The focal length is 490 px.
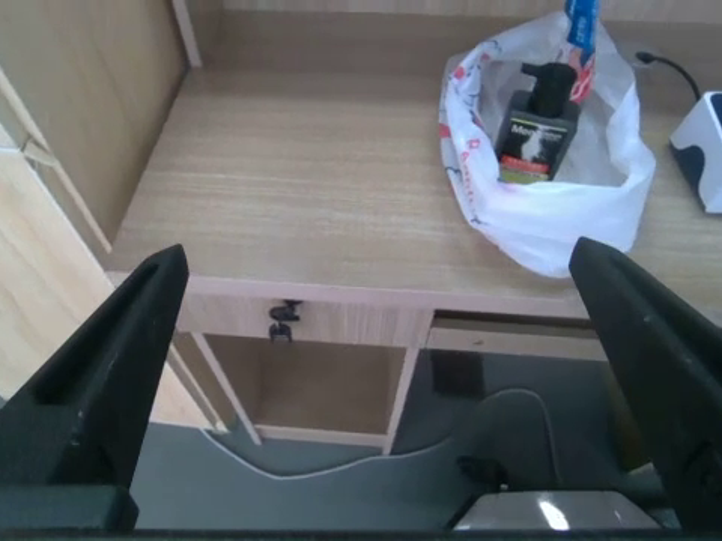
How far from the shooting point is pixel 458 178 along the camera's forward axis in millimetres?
498

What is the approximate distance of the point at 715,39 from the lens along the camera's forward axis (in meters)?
0.71

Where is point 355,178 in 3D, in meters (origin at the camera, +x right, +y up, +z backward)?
(-0.006, 0.097, -0.530)

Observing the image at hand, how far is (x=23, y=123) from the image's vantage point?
1.258 ft

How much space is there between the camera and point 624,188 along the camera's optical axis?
0.41m

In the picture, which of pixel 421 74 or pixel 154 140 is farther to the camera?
pixel 421 74

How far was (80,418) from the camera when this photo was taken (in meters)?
0.08

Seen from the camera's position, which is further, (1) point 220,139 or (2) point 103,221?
(1) point 220,139

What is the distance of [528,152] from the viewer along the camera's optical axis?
1.569 feet

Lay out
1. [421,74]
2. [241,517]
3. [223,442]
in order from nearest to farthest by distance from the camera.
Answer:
[421,74], [241,517], [223,442]

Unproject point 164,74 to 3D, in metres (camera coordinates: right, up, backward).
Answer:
(-0.235, 0.235, -0.586)

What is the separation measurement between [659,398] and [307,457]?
3.363ft

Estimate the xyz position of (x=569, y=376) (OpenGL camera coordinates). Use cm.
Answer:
(47.7, -24.5, -116.7)

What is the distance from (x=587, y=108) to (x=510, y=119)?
19.2cm

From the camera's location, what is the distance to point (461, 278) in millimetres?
463

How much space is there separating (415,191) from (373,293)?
13.1 cm

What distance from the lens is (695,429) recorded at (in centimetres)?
8.9

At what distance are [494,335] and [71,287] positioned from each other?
482 mm

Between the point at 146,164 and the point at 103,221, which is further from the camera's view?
the point at 146,164

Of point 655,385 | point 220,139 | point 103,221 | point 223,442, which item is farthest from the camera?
point 223,442

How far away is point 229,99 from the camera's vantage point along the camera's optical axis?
1.962ft

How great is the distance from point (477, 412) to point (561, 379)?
220 mm

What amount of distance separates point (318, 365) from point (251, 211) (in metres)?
0.59
